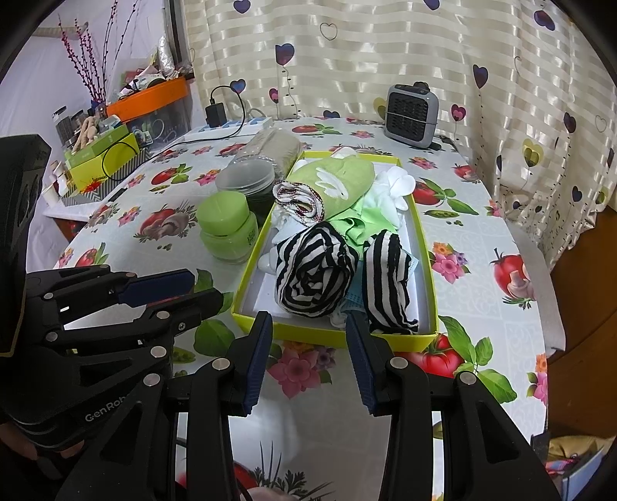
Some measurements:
* **closest between the spot at [371, 357] and the spot at [479, 158]:** spot at [371, 357]
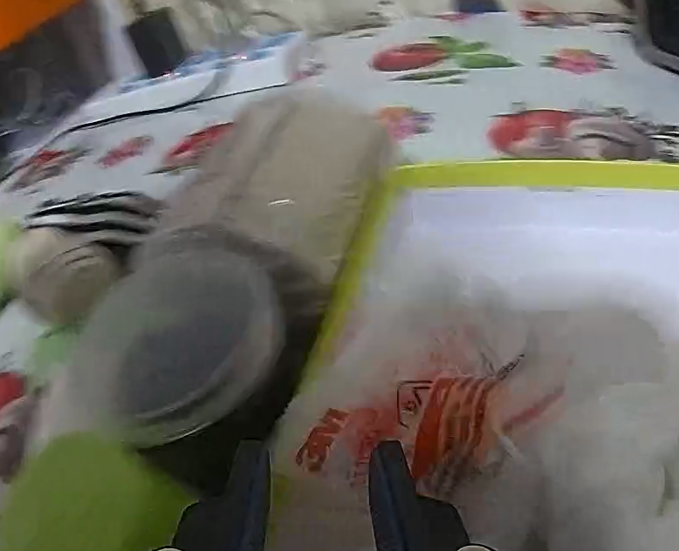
* **closest between the spot at [564, 238] and the spot at [162, 242]:** spot at [162, 242]
